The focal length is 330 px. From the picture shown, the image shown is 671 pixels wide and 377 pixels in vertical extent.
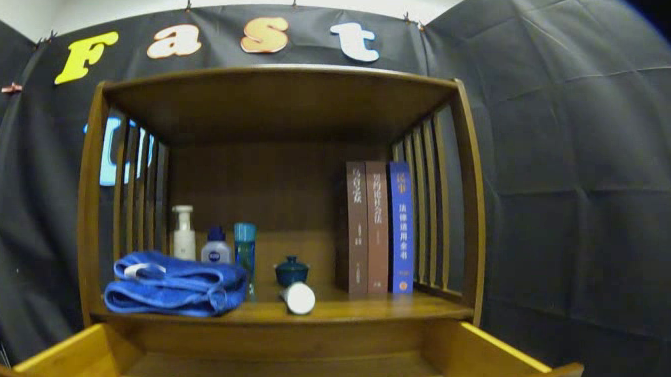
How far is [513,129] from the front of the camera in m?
0.976

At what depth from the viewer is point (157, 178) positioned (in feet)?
2.223

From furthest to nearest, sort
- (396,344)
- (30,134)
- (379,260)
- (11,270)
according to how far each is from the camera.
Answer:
(30,134) > (11,270) > (379,260) > (396,344)

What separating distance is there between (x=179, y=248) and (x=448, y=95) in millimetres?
570

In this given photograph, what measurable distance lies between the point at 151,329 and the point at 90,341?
5.61 inches

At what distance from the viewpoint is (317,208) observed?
75.1cm

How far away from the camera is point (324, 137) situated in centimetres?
73.7

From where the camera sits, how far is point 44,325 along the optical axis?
2.464 feet

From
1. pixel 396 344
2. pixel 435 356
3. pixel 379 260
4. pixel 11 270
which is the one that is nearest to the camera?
pixel 435 356

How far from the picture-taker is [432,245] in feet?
1.834

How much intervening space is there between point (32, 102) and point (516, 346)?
2.106 m

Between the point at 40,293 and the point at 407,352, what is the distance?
125.2 centimetres

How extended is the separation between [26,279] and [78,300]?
27.8 centimetres

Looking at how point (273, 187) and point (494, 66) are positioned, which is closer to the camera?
point (273, 187)

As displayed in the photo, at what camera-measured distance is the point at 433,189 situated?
22.82 inches

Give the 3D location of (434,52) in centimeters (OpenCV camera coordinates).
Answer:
(47.1, -74.7, 134.9)

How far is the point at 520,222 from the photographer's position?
903mm

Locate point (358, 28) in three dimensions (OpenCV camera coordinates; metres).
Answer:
(0.137, -0.851, 1.324)

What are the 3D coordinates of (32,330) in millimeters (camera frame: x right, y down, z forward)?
(-1152, 536, 725)

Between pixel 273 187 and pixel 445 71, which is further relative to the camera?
pixel 445 71

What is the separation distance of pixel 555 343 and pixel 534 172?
1.867 feet

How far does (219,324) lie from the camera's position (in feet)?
1.112

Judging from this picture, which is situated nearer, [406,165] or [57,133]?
[406,165]
